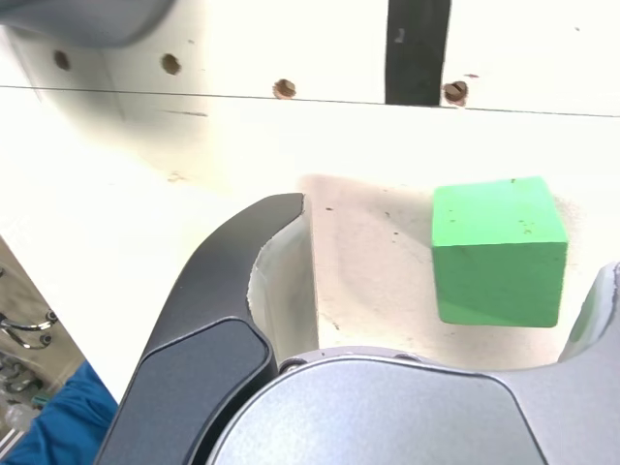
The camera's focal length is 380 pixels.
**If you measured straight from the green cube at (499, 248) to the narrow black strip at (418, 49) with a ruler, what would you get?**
About 7 centimeters

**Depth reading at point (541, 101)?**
About 13 centimeters

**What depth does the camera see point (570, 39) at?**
About 11 centimeters

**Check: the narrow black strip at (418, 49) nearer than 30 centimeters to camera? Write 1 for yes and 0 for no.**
1

